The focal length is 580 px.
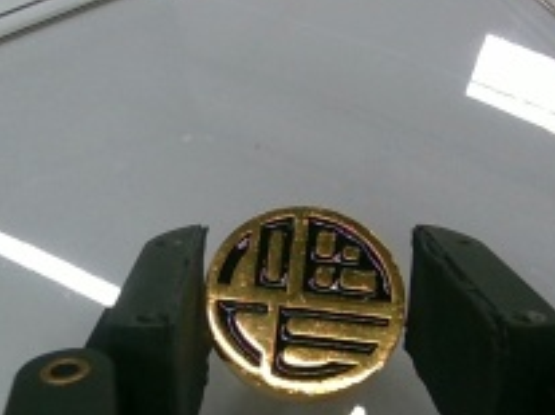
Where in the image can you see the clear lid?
[95,116]

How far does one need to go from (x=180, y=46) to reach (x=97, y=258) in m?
0.071

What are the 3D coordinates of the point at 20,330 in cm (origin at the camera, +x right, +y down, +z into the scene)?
(-5.8, 2.8, 12.8)

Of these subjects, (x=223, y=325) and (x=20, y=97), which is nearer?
(x=223, y=325)

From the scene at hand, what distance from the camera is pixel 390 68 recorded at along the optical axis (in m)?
0.169

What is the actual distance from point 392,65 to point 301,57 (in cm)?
2.6

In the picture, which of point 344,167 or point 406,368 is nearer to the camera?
point 406,368

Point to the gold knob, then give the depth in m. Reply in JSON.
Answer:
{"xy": [306, 303], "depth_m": 0.090}

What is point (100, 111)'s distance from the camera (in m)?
0.161

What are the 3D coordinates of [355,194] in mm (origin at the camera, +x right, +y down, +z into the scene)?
(19, -3, 147)

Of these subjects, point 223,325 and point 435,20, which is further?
point 435,20

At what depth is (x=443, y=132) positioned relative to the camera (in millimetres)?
157

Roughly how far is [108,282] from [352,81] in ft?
0.283

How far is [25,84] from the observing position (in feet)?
0.545

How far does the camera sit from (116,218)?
0.143 metres

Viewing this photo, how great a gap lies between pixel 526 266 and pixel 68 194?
0.113m

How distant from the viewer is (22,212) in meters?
0.144

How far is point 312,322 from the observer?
0.089m

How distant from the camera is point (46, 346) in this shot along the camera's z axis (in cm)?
12.6
